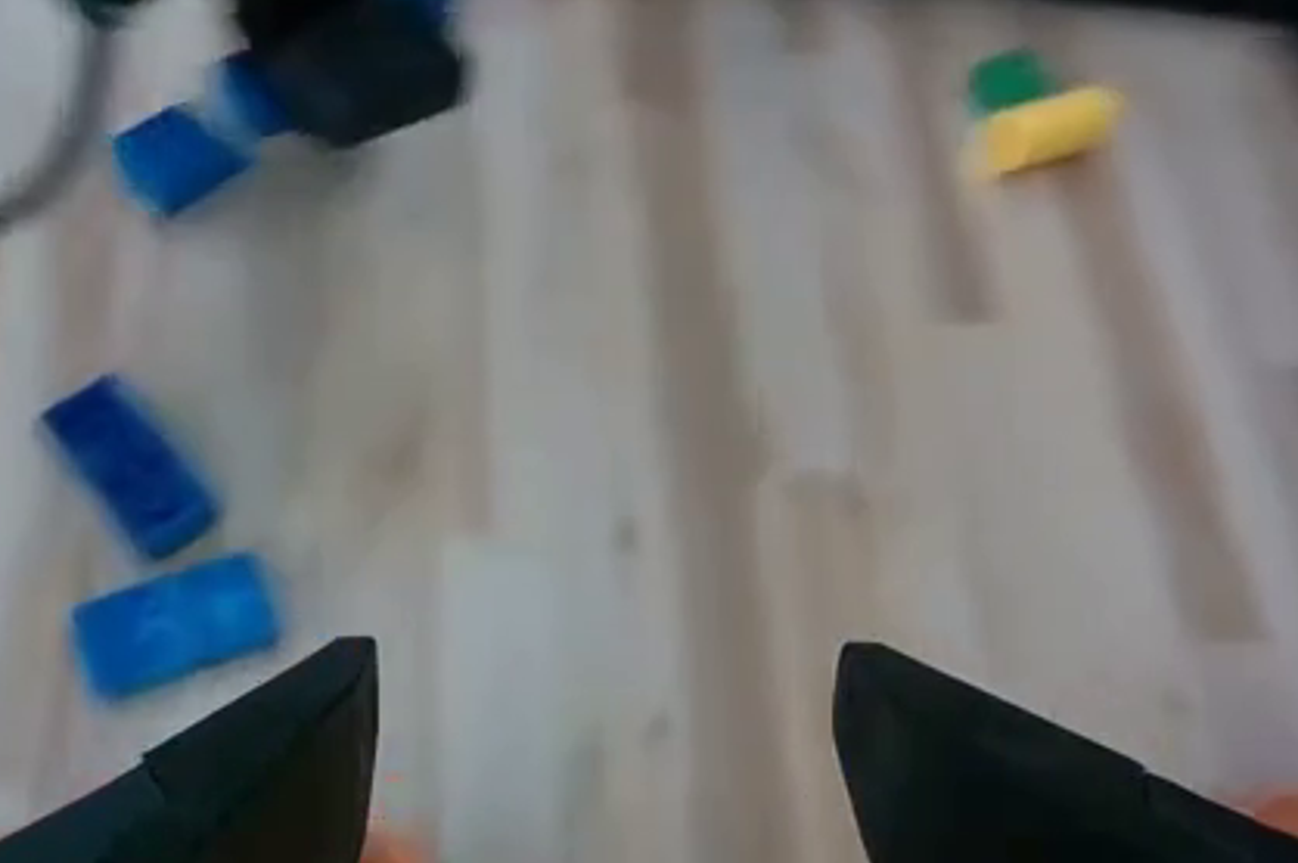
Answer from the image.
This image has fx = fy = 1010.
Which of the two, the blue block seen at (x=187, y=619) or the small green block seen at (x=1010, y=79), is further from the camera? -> the small green block
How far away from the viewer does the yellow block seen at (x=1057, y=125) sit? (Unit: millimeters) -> 482 millimeters
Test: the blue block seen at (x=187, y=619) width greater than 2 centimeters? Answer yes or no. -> yes
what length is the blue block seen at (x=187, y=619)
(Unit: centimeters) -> 6.3 centimeters
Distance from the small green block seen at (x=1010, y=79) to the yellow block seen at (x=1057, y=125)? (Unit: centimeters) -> 3.5 centimeters
